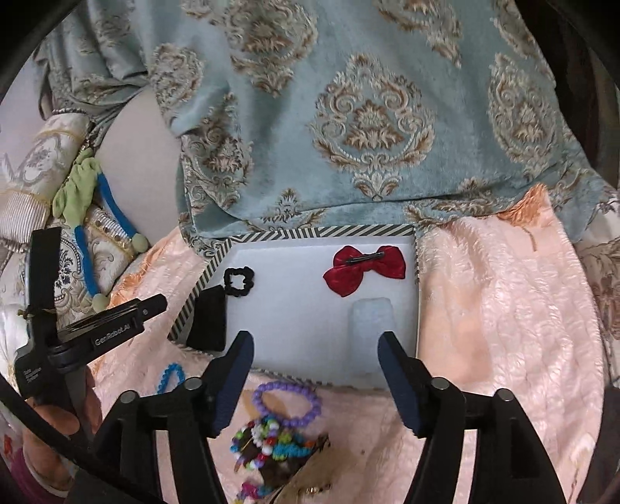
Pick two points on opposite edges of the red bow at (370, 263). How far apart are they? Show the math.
Physical span ≈ 11.2 cm
Edge pixels: (323, 278), (401, 254)
Apparent span = √((401 − 323)² + (278 − 254)²) = 82 px
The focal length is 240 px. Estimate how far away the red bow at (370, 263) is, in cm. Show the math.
Distance = focal length × physical span ÷ apparent span = 240 × 11.2 ÷ 82 = 32.8 cm
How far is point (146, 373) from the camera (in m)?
0.299
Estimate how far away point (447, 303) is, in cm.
24.5
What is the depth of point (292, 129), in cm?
37.1
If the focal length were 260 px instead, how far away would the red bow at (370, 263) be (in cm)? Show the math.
Distance = focal length × physical span ÷ apparent span = 260 × 11.2 ÷ 82 = 35.5 cm
